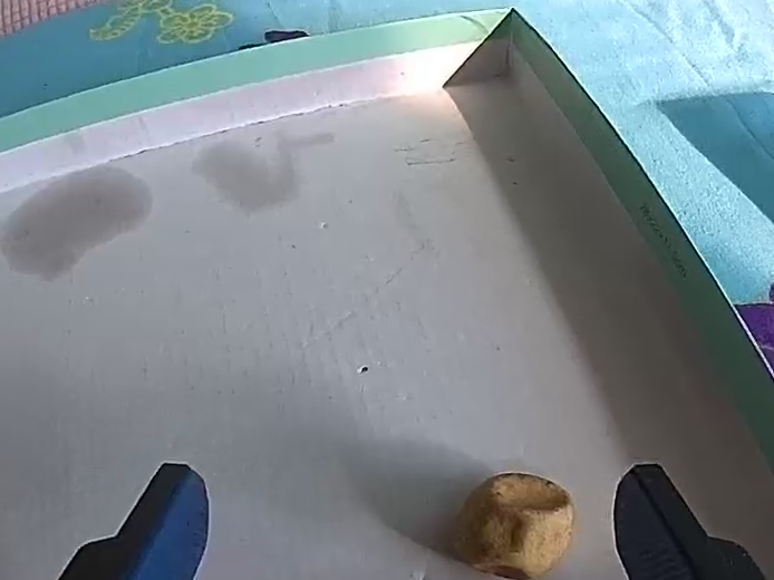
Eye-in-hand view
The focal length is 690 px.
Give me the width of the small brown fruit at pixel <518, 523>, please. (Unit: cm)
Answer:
2.5
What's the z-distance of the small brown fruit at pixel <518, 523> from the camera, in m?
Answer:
0.137
